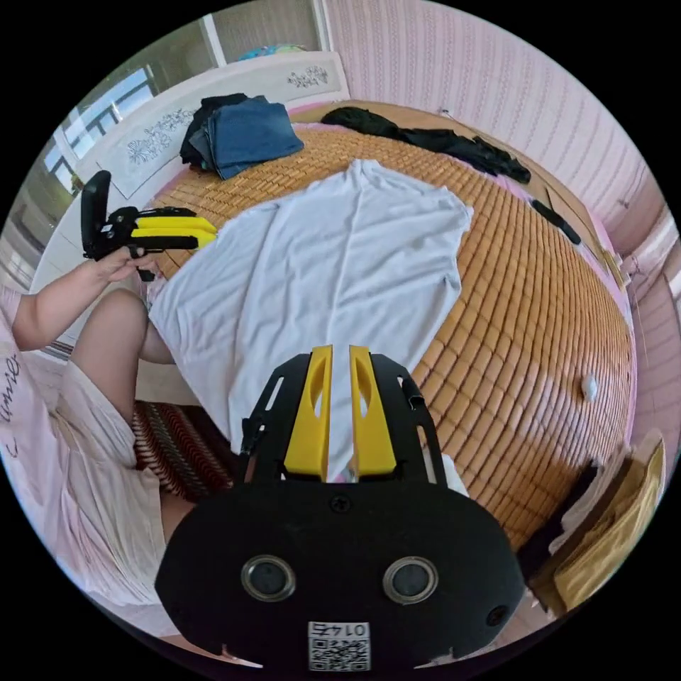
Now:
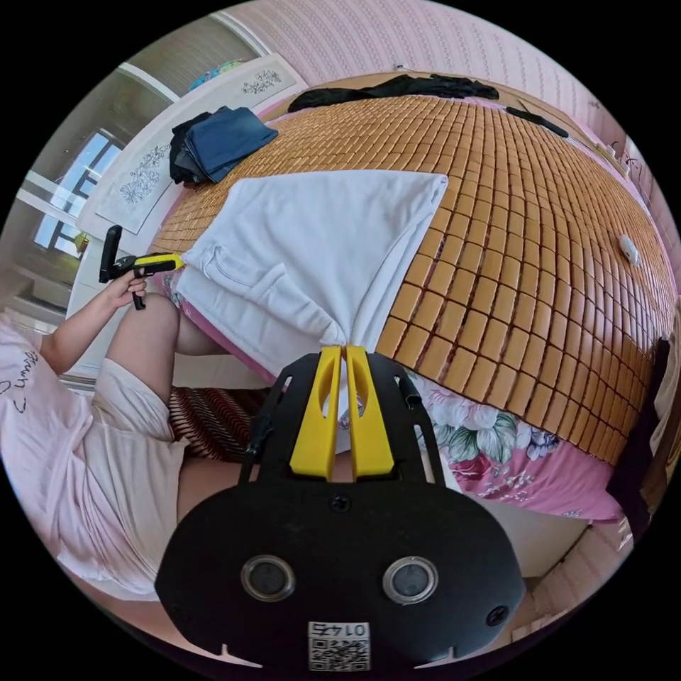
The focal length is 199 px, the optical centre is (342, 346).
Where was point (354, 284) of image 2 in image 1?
[343, 405]
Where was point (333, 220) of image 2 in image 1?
[338, 319]
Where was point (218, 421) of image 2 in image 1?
[178, 449]
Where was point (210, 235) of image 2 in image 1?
[200, 256]
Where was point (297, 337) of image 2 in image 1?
hidden
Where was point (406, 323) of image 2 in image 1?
hidden
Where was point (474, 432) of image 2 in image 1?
hidden
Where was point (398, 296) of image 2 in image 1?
hidden
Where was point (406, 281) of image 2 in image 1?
hidden
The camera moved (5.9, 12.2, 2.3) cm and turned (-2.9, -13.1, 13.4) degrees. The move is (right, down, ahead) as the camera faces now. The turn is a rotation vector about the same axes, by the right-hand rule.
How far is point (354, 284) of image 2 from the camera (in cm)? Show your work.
Same point in image 1: (343, 405)
Lens distortion: small
With the camera's turn undone = (343, 405) rotated by (2.9, 13.1, -13.4) degrees = (402, 389)
Parallax in y = 389 - 284 = 105 px
Pixels from centre = 389 - 346 = 43 px
Depth = (focal length * move down - pixels from centre * move ahead) / parallax = (199 * 12.2 - 43 * 2.3) / 105 = (2427.8 - 98.9) / 105 = 2328.9 / 105 = 22.2 cm
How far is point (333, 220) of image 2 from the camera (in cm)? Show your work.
Same point in image 1: (338, 319)
Lens distortion: too large to triangulate
Estimated depth ~ 25.1 cm
